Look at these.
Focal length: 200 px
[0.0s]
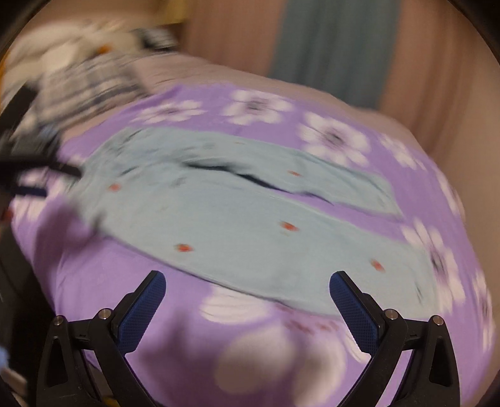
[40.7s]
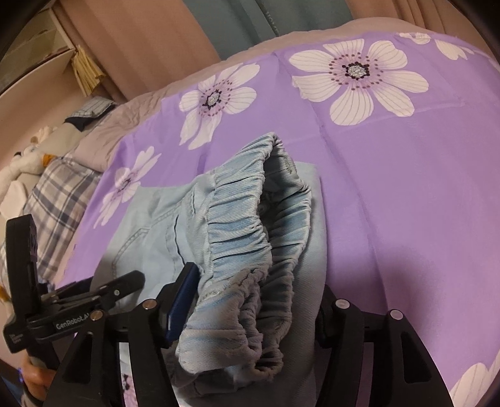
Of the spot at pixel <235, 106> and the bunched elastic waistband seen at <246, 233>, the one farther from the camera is the spot at pixel <235, 106>.
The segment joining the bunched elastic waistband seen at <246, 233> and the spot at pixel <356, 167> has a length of 0.139 metres.
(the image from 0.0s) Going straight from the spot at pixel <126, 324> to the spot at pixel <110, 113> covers 0.870 metres.
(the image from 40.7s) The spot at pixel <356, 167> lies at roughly 0.162 metres from the camera.
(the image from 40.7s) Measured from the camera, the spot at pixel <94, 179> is 0.599 metres away.
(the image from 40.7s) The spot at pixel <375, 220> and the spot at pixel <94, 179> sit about 0.867 metres from each other.
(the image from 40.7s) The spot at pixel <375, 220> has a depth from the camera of 0.122 metres.
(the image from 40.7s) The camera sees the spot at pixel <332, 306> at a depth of 0.073 metres.
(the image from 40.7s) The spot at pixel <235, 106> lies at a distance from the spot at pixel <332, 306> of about 0.388 metres.
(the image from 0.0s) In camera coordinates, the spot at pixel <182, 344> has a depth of 0.132 metres.
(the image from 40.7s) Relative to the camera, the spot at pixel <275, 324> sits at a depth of 0.071 metres.
